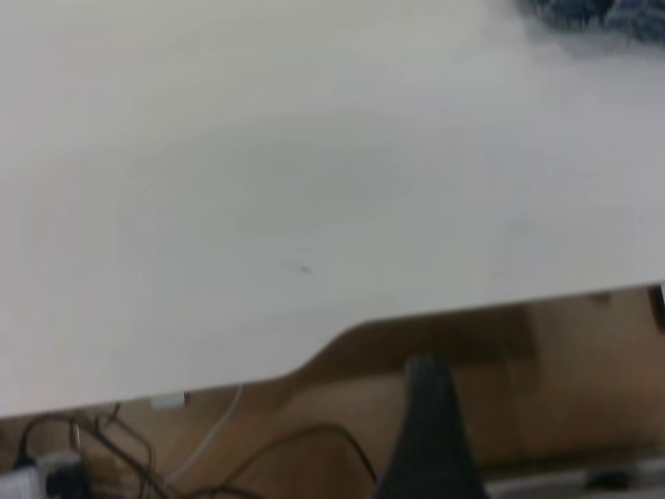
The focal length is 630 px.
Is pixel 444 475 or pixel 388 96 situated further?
pixel 388 96

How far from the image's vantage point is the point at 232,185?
1.232ft

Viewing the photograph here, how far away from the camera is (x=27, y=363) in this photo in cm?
34.6

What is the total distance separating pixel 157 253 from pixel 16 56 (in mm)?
168

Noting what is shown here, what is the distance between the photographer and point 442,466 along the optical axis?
8.8 cm

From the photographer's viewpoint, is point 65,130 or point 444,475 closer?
point 444,475

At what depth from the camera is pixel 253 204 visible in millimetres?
372

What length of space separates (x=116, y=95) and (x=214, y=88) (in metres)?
0.06

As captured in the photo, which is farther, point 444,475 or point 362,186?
point 362,186

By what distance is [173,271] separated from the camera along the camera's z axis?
35.9 centimetres

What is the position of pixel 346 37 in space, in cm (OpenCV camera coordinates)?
(0.4, -14.3, 41.5)

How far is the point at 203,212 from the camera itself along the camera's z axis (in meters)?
0.37

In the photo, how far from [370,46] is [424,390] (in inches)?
13.56

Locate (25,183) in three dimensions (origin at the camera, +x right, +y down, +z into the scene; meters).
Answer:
(-0.186, -0.044, 0.382)

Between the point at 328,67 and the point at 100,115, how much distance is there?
145 mm

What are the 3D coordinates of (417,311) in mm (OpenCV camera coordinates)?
(43, 30, 354)

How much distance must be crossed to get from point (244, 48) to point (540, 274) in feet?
0.76

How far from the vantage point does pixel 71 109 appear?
0.40 metres

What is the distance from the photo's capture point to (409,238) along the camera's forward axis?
1.218ft

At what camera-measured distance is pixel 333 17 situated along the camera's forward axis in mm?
420

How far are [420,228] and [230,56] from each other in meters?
0.17
